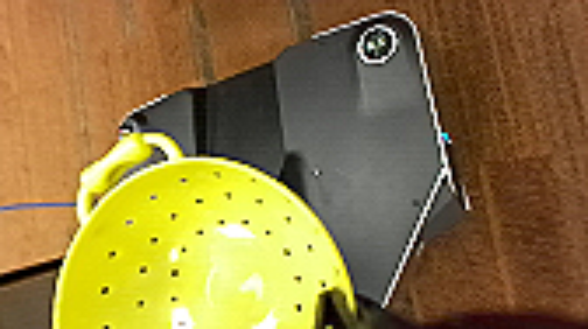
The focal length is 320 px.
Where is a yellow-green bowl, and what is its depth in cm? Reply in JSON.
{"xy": [201, 253], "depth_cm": 15.4}
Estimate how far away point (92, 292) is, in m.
0.13
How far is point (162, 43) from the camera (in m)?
0.99
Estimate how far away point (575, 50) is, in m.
0.56
